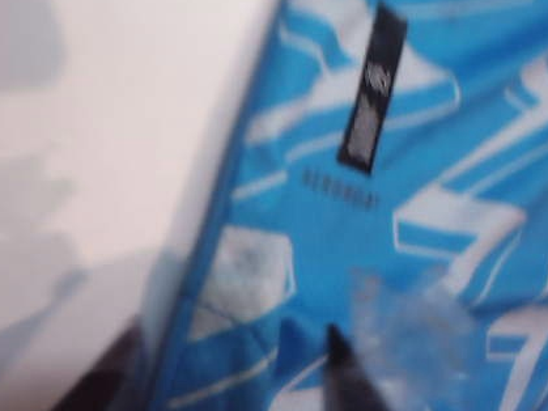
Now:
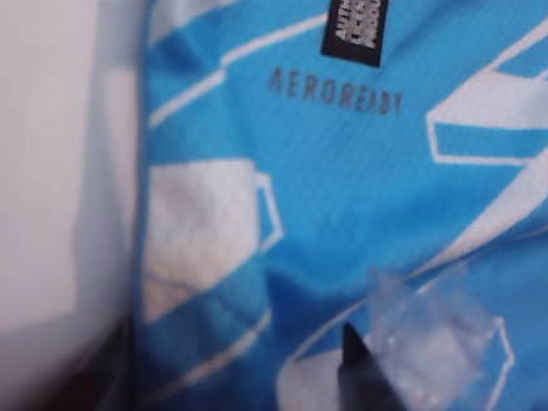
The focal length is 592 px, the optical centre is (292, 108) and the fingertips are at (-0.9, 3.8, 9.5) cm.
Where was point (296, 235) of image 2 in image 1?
[304, 292]
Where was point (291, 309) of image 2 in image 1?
[289, 351]
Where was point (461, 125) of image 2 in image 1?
[414, 224]
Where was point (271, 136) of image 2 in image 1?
[298, 216]
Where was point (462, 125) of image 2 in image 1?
[414, 224]
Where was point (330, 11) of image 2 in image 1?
[345, 133]
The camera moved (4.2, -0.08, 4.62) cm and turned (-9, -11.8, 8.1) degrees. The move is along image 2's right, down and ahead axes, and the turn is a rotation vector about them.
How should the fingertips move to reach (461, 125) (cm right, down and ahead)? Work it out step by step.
Match in image 1: (414, 224)
Lens distortion: small
With the camera's turn undone = (414, 224) rotated by (9, 11.8, -8.1) degrees = (555, 106)
Parallax in x = 555 − 461 = 94 px
Pixels from centre = 555 − 292 = 263 px
Depth = (focal length × move right − pixels from centre × move ahead) ÷ parallax = (592 × 4.2 − 263 × 4.62) ÷ 94 = (2486.4 − 1215.06) ÷ 94 = 1271.34 ÷ 94 = 13.5 cm
Right of the camera = (x − centre x) × depth ÷ focal length = (461 − 292) × 13.5 ÷ 592 = 3.9 cm
Down from the camera = (y − centre y) × depth ÷ focal length = (125 − 108) × 13.5 ÷ 592 = 0.4 cm
Offset = (right, down, depth) − fingertips = (3.9, 0.4, 13.5) − (-0.9, 3.8, 9.5) = (4.8, -3.4, 4.0) cm
Would the fingertips close on that exact spot? no
